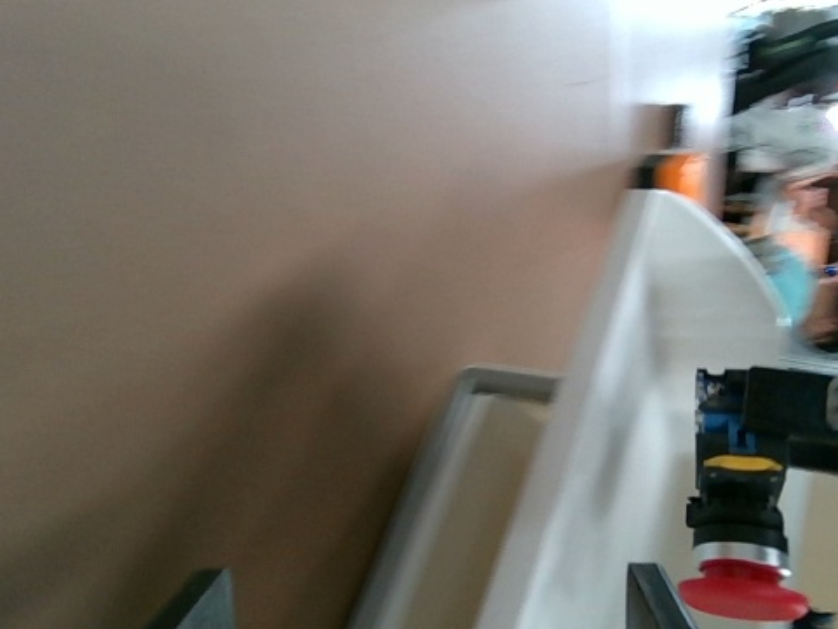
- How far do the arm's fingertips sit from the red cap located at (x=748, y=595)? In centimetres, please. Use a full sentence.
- The red cap located at (x=748, y=595) lies roughly 16.3cm from the fingertips.
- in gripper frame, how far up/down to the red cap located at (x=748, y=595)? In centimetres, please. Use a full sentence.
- For the arm to point straight at the red cap located at (x=748, y=595), its up/down shift in gripper coordinates is 5.3cm down.
